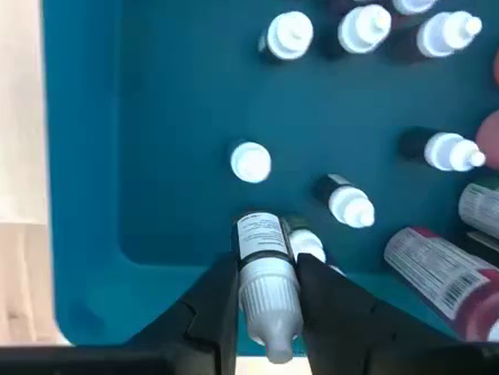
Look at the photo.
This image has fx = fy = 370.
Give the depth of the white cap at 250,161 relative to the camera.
Approximately 6.4 in.
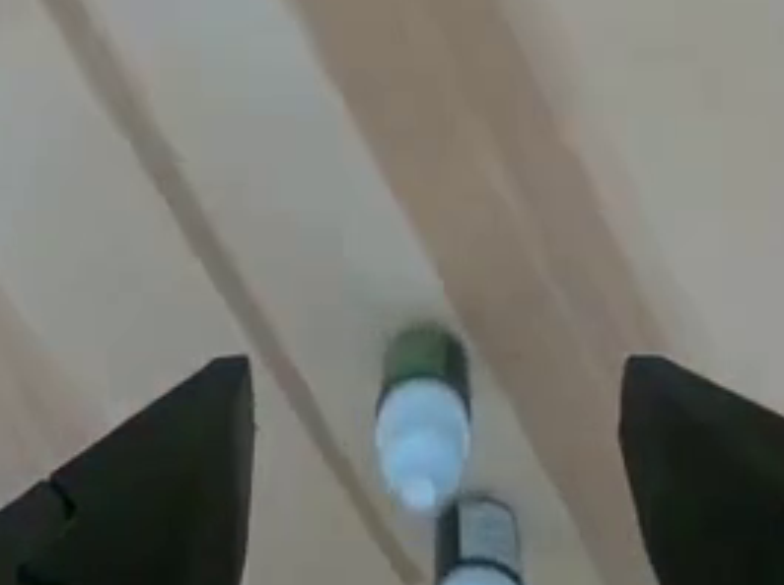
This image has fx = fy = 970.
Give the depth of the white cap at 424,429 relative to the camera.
Approximately 7.0 in.
